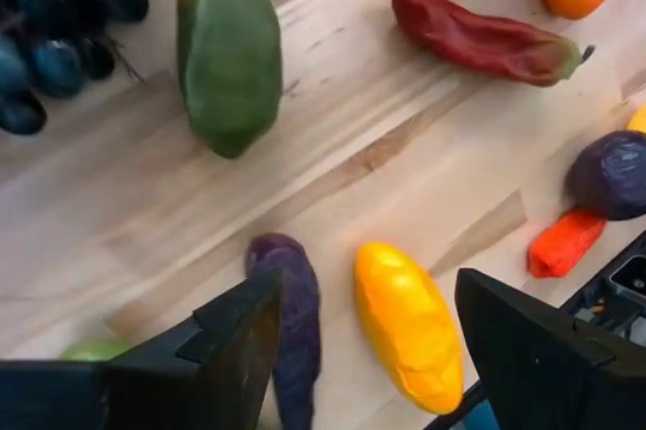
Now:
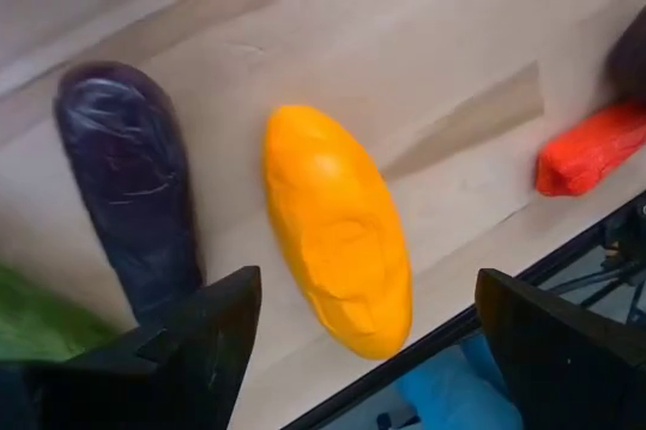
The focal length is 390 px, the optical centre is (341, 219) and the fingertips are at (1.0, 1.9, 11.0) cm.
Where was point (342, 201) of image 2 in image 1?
[417, 306]
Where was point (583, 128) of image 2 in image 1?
[555, 229]
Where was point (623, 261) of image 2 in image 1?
[603, 320]
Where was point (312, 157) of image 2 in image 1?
[394, 279]
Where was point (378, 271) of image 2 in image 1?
[442, 350]
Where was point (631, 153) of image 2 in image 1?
[592, 243]
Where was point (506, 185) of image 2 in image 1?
[509, 272]
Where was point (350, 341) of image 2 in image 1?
[426, 401]
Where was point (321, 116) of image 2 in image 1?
[395, 249]
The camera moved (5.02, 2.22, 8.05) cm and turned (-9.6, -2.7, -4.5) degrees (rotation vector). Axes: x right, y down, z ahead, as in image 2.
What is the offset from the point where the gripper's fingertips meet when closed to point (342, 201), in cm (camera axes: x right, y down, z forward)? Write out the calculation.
Same point in image 1: (417, 306)
Lens distortion: small
Without the rotation = (417, 306) rotated by (9.6, 2.7, 4.5) degrees = (430, 246)
Disparity in x = 430 - 342 = 88 px
Pixels from centre = 430 - 341 = 89 px
Depth = (focal length * move right - pixels from centre * move ahead) / disparity = (390 * 5.02 - 89 * 8.05) / 88 = (1957.8 - 716.45) / 88 = 1241.35 / 88 = 14.1 cm
Right of the camera = (x - centre x) * depth / focal length = (342 - 341) * 14.1 / 390 = 0.0 cm
Down from the camera = (y - centre y) * depth / focal length = (201 - 219) * 14.1 / 390 = -0.7 cm
Offset = (right, down, depth) - fingertips = (0.0, -0.7, 14.1) - (1.0, 1.9, 11.0) = (-1.0, -2.6, 3.1) cm
Between the fingers? no
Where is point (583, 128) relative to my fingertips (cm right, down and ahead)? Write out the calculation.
Same point in image 1: (555, 229)
Lens distortion: small
Without the rotation = (555, 229) rotated by (9.6, 2.7, 4.5) degrees = (582, 181)
Disparity in y = 181 - 128 = 53 px
Pixels from centre = 181 - 219 = -38 px
Depth = (focal length * move down - pixels from centre * move ahead) / disparity = (390 * 2.22 - (-38) * 8.05) / 53 = (865.8 - (-305.9)) / 53 = 1171.7 / 53 = 22.1 cm
Right of the camera: about 13.9 cm
Down from the camera: about -5.2 cm
Offset = (right, down, depth) - fingertips = (13.9, -5.2, 22.1) - (1.0, 1.9, 11.0) = (12.9, -7.1, 11.1) cm
Between the fingers? no
